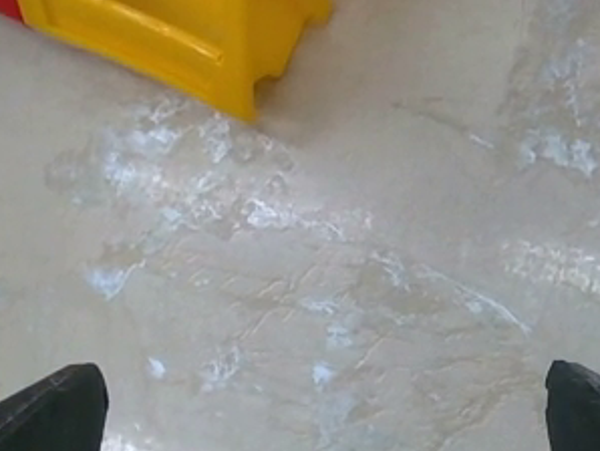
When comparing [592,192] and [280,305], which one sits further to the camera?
[280,305]

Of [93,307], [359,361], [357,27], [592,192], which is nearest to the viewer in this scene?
[592,192]

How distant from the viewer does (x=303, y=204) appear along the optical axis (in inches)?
13.11

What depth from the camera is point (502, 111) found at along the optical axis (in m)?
0.309

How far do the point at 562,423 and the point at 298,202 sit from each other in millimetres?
209

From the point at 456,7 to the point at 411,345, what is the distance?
0.136 metres

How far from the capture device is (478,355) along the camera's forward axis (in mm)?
299

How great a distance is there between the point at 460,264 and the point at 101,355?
0.166 metres

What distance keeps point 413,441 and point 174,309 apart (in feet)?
0.390

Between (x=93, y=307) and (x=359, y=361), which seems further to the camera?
(x=93, y=307)

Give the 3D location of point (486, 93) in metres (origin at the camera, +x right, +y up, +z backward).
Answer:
(0.073, 0.051, -0.312)

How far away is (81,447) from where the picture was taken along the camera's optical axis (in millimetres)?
135

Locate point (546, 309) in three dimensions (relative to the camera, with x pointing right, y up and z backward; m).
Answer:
(0.092, -0.031, -0.292)

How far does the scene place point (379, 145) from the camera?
325 mm

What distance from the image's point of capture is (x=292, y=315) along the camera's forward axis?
1.074 ft

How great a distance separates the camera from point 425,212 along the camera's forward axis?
12.36 inches

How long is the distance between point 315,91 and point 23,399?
23.8 centimetres

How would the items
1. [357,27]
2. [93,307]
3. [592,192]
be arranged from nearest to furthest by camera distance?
[592,192]
[357,27]
[93,307]

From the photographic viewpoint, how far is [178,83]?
32.5 cm

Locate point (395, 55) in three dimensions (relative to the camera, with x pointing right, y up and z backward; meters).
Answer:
(0.039, 0.069, -0.328)

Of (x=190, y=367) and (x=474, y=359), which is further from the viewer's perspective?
(x=190, y=367)

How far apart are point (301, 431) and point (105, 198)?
0.460 feet

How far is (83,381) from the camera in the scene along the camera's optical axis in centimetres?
13.7
